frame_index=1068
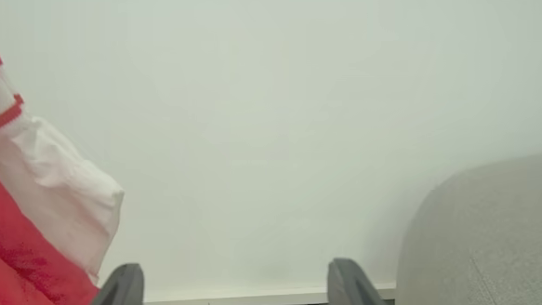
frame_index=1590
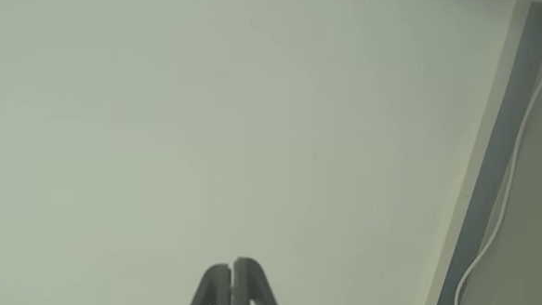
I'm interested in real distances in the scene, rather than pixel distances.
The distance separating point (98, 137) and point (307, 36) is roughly thirty-one centimetres.
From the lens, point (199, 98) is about sixty-four centimetres away.
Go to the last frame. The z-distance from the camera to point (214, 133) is sixty-six centimetres.
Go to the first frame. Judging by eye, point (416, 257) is forty-seven centimetres from the camera.
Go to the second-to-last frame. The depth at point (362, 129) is sixty-four centimetres.
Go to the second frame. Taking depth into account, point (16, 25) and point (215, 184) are thirty-three centimetres apart.
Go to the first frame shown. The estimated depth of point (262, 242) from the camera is seventy-two centimetres.
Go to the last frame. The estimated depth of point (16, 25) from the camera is fifty-six centimetres.
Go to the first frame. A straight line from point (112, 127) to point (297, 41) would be twenty-eight centimetres long.
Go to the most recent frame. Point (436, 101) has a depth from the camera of seventy-two centimetres.
